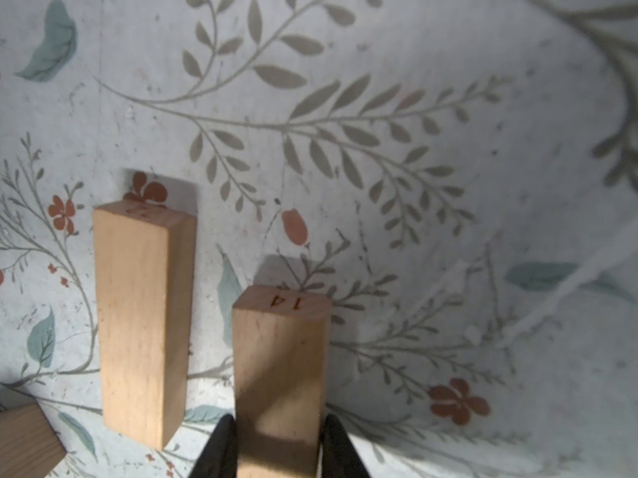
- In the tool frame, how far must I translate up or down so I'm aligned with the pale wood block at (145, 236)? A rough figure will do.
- Up: 5 centimeters.
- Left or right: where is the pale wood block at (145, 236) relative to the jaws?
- Left.
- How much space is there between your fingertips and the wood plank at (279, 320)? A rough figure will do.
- 4 centimeters.
